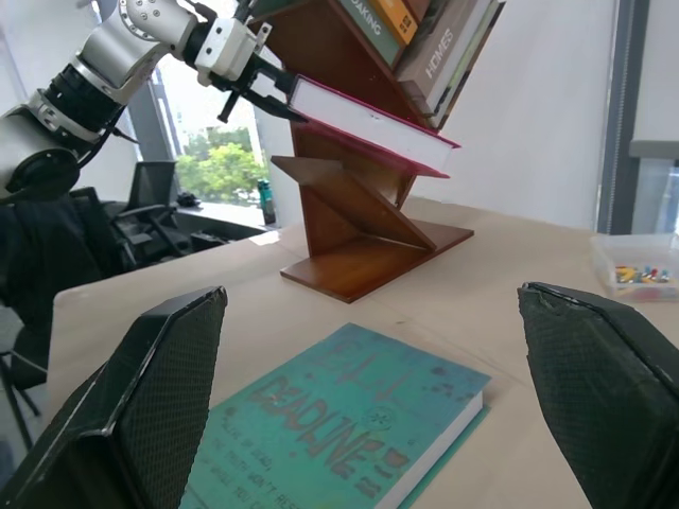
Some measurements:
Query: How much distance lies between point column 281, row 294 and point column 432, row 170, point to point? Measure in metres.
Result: 0.281 metres
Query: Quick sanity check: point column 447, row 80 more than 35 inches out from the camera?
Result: no
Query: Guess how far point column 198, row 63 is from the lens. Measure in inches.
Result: 15.0 inches
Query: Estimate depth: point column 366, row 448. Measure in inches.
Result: 10.8 inches
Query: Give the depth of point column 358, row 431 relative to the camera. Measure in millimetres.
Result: 288 millimetres
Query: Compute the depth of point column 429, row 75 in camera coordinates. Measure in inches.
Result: 20.1 inches
